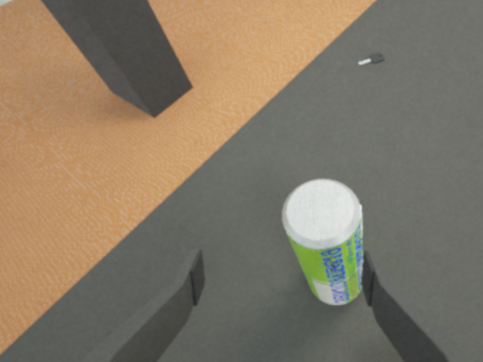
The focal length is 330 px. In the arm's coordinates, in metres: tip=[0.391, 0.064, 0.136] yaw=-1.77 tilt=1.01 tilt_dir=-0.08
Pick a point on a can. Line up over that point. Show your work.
Can: pixel (326, 238)
Where the gripper would land if lowered vertically: (320, 335)
Gap right in the picture ≈ 0.021 m
Gap up in the picture ≈ 0.029 m
Picture right, in the arm's axes = (cos(yaw), sin(yaw)) = (cos(-1.77), sin(-1.77)) = (-0.198, -0.980)
Picture up, in the arm's axes = (-sin(yaw), cos(yaw)) = (0.980, -0.198)
Move = gap right · picture right + gap up · picture up = 0.021 · (-0.198, -0.980) + 0.029 · (0.980, -0.198) = (0.024, -0.026) m
Goal = tip + move = (0.391, 0.064) + (0.024, -0.026) = (0.415, 0.038) m
Distance to move = √(0.024² + (-0.026)²) = 0.035 m
Lined up before moving (within 0.02 m)? 0.035 ≥ 0.02, so no
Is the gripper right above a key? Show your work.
Key: pixel (374, 58)
Where the gripper would land if lowered vertically: (320, 335)
Gap right in the picture ≈ 0.109 m
Gap up in the picture ≈ 0.386 m
Picture right, in the arm's axes = (cos(yaw), sin(yaw)) = (cos(-1.77), sin(-1.77)) = (-0.198, -0.980)
Picture up, in the arm's axes = (-sin(yaw), cos(yaw)) = (0.980, -0.198)
Move = gap right · picture right + gap up · picture up = 0.109 · (-0.198, -0.980) + 0.386 · (0.980, -0.198) = (0.357, -0.183) m
Goal = tip + move = (0.391, 0.064) + (0.357, -0.183) = (0.748, -0.119) m
Distance to move = √(0.357² + (-0.183)²) = 0.401 m
Lined up (within 0.02 m)? 0.401 ≥ 0.02, so no
